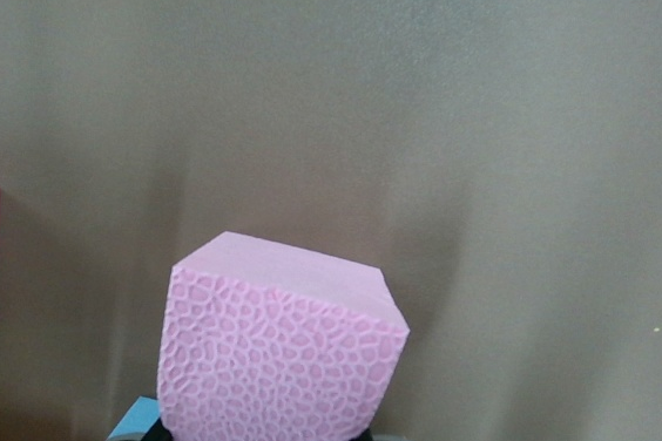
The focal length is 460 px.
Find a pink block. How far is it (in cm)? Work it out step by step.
Position in the image: (284, 337)
Endpoints: (162, 340), (380, 401)
Size in pixels = √((380 - 162)² + (401 - 340)²) = 226 px
Real size ≈ 5.9 cm
Depth = focal length · real size / size in pixels = 460 · 5.9 / 226 = 12.0 cm
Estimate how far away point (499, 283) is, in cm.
17.0
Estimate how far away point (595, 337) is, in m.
0.171
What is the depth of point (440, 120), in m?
0.160
